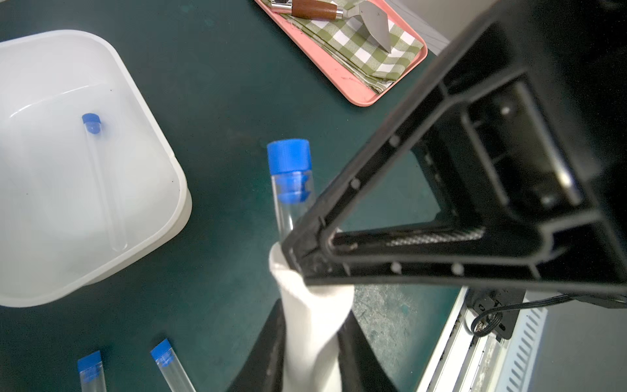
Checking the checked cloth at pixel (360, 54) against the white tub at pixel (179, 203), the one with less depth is the white tub.
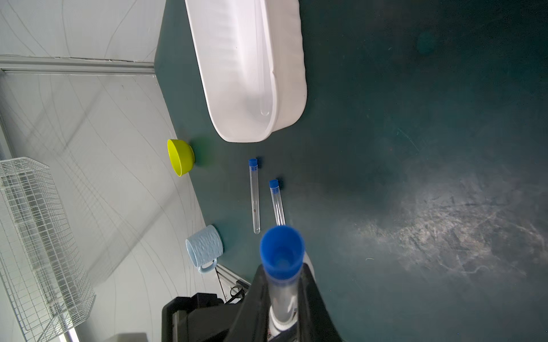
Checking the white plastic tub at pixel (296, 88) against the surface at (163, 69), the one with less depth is the white plastic tub at pixel (296, 88).
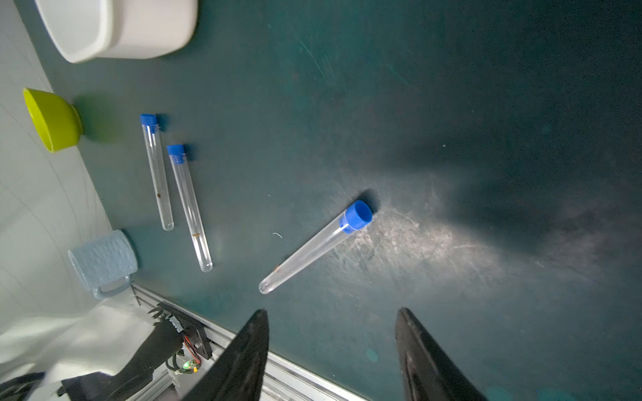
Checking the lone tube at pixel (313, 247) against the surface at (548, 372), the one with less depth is the surface at (548, 372).
